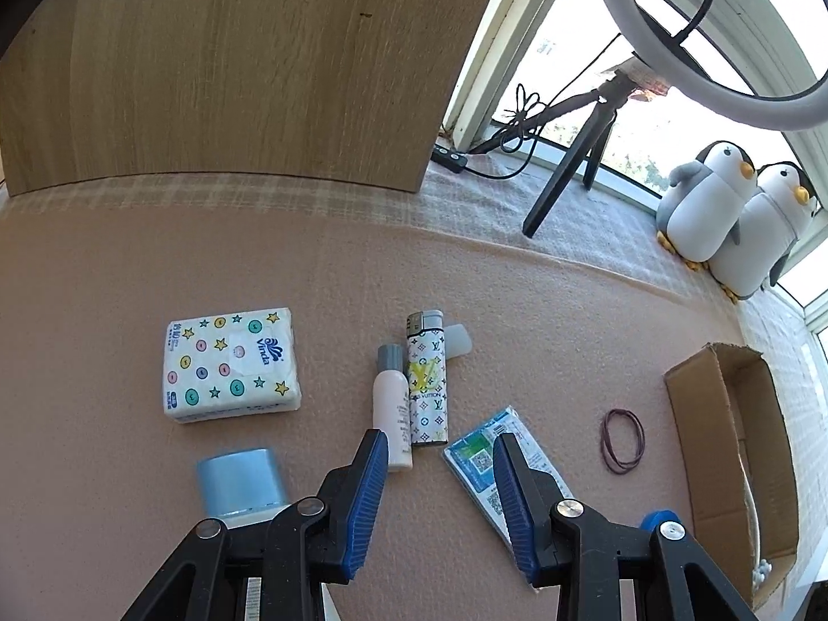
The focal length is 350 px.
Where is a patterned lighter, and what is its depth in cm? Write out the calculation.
Location: (428, 383)
Opposite edges: (408, 378), (446, 377)
Size in the image = sqrt((446 - 408)^2 + (378 - 377)^2) = 38 px
Physical size: about 2.2 cm
Distance from the camera = focal length * physical size / size in the image = 350 * 2.2 / 38 = 20.3 cm
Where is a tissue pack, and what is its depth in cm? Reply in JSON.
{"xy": [230, 360], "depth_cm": 15.5}
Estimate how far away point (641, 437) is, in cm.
25.4
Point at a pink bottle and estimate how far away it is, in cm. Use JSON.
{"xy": [392, 406], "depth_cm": 18.5}
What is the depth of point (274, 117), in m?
0.22
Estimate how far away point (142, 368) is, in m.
0.16
